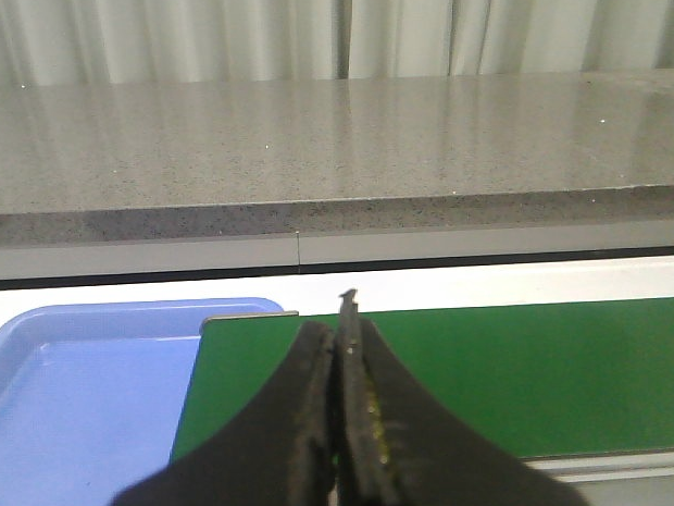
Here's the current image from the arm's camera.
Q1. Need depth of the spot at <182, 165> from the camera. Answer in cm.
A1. 67.8

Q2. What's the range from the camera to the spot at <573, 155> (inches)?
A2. 27.0

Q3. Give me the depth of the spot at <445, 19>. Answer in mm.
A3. 1071

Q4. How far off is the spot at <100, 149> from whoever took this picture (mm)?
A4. 737

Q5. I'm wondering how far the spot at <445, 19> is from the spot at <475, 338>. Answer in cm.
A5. 86.1

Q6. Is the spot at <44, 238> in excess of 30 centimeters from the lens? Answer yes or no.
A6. yes

